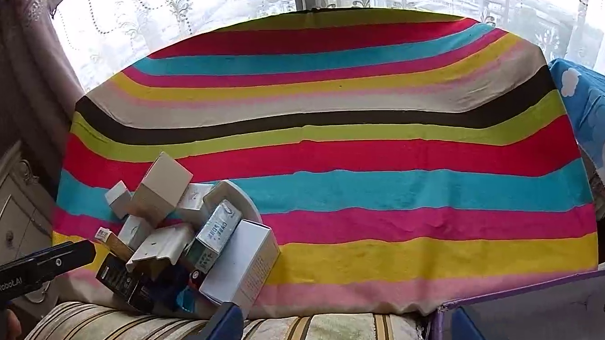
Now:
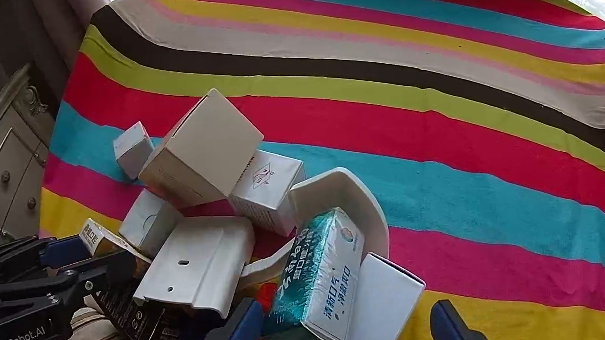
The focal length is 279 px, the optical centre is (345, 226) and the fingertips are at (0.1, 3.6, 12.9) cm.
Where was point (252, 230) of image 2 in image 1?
[191, 227]
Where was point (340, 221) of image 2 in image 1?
[225, 205]
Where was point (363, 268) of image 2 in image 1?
[238, 226]
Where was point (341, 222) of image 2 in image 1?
[225, 205]
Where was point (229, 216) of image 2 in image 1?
[179, 223]
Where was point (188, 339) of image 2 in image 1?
[156, 293]
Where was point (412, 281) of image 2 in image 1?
[263, 228]
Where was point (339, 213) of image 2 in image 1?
[225, 202]
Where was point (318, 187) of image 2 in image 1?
[216, 192]
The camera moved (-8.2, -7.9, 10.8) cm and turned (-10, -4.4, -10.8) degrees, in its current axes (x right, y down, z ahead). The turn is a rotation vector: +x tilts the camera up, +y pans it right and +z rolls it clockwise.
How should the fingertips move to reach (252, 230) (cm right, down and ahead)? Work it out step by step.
Match in image 1: (191, 227)
Lens distortion: large, but it has little effect on this depth
Corrected for the turn = (191, 227) rotated by (10, 4.4, 10.8) degrees = (222, 152)
Shift in y = 152 - 230 = -78 px
Pixels from centre = 152 - 226 = -74 px
Depth = (focal length × move down - pixels from centre × move ahead) / shift = (279 × (-7.9) - (-74) × 10.8) / (-78) = (-2204.1 - (-799.2)) / (-78) = -1404.9 / (-78) = 18.0 cm
Right of the camera ≈ -6.2 cm
Down from the camera ≈ 0.3 cm
Offset = (right, down, depth) - fingertips = (-6.2, 0.3, 18.0) - (0.1, 3.6, 12.9) = (-6.3, -3.3, 5.1) cm
Between the fingers? no
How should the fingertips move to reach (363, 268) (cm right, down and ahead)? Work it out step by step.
Match in image 1: (238, 226)
Lens distortion: small
Corrected for the turn = (238, 226) rotated by (10, 4.4, 10.8) degrees = (266, 160)
Shift in y = 160 - 268 = -108 px
Pixels from centre = 160 - 226 = -66 px
Depth = (focal length × move down - pixels from centre × move ahead) / shift = (279 × (-7.9) - (-66) × 10.8) / (-108) = (-2204.1 - (-712.8)) / (-108) = -1491.3 / (-108) = 13.8 cm
Right of the camera = (x - centre x) × depth / focal length = (363 - 345) × 13.8 / 279 = 0.9 cm
Down from the camera = (y - centre y) × depth / focal length = (268 - 226) × 13.8 / 279 = 2.1 cm
Offset = (right, down, depth) - fingertips = (0.9, 2.1, 13.8) - (0.1, 3.6, 12.9) = (0.8, -1.5, 0.9) cm
Between the fingers? maybe
